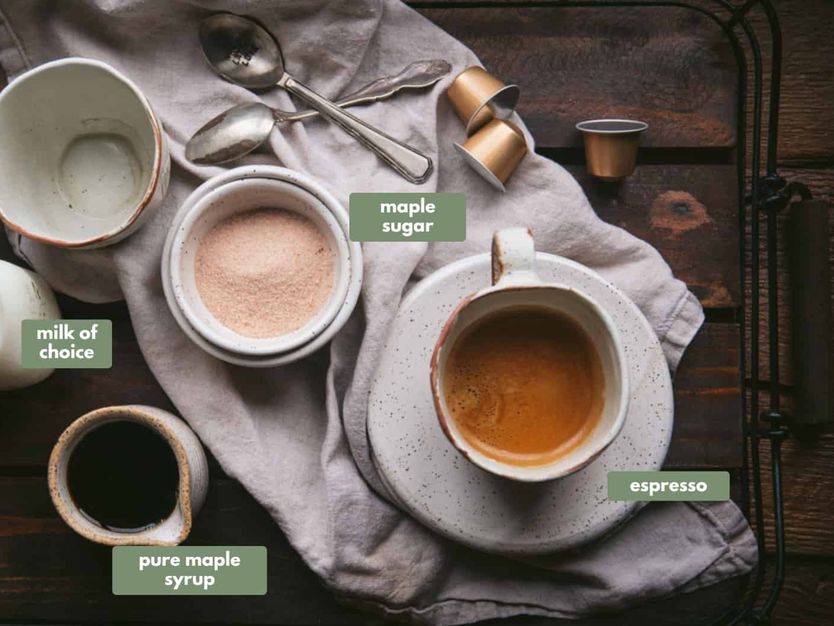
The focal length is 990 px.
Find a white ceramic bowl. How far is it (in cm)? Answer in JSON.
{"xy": [337, 216], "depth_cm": 48.9}
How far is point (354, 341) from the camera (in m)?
0.511
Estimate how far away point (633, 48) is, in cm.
53.3
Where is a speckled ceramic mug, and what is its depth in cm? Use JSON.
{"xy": [546, 296], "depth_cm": 47.3}
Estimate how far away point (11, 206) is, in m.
0.488
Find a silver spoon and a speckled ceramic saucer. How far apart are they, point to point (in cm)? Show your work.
Silver spoon: pixel (263, 118), depth ≈ 51.4 cm
Speckled ceramic saucer: pixel (487, 493), depth ≈ 48.5 cm
Gap across the image ≈ 22.0 cm
Depth gap = 51.4 − 48.5 = 2.9 cm
Total distance = √(gap across the image² + depth gap²) = √(22.0² + 2.9²) = 22.2 cm
